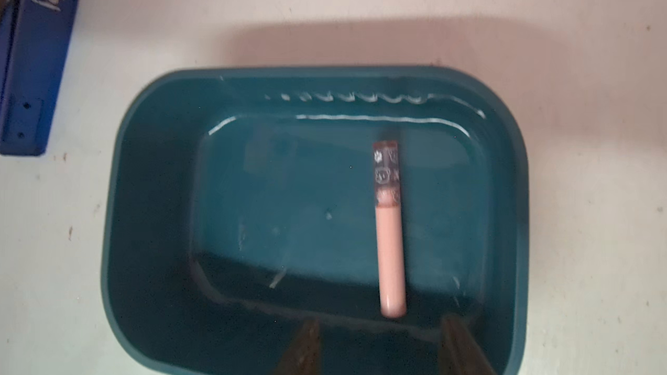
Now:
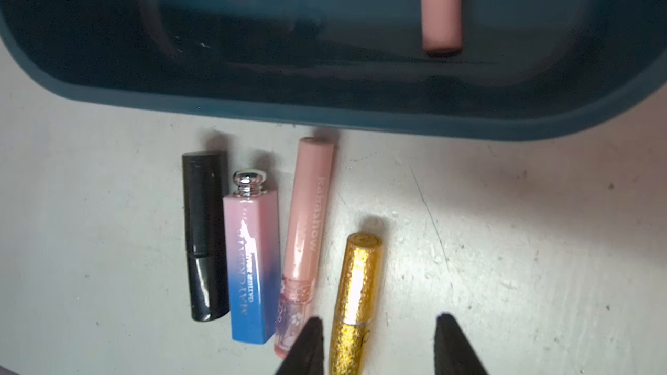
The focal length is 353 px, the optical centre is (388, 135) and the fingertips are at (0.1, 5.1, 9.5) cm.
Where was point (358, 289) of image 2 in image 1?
out of view
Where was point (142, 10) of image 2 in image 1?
[189, 260]
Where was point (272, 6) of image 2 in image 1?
[279, 264]
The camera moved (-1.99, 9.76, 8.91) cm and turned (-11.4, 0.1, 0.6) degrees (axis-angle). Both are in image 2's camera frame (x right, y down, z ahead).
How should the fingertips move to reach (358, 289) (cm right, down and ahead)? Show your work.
In image 1: out of view, so can't triangulate
Depth ≈ 16.6 cm
Right of the camera ≈ -1.4 cm
Down from the camera ≈ 6.8 cm
From the fingertips = (right, down, depth) - fingertips = (-1.4, 6.8, 16.6) - (0.1, 5.1, 9.5) = (-1.5, 1.7, 7.1) cm
Between the fingers? no
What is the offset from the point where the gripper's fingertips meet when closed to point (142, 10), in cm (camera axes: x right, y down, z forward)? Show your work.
In image 1: (189, 260)
Lens distortion: small, but non-square pixels can throw off triangulation
Depth ≈ 18.5 cm
Right of the camera ≈ -12.9 cm
Down from the camera ≈ -6.1 cm
From the fingertips = (right, down, depth) - fingertips = (-12.9, -6.1, 18.5) - (0.1, 5.1, 9.5) = (-13.0, -11.2, 9.0) cm
Between the fingers? no
